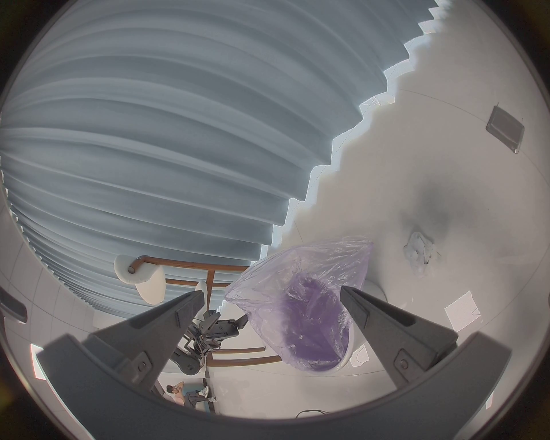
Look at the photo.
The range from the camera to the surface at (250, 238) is 84.4 cm.
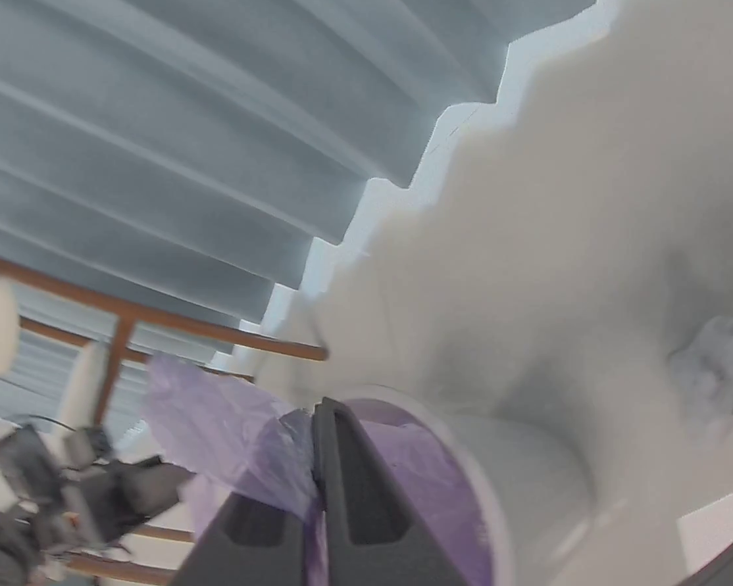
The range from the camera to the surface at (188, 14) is 30.3 cm.
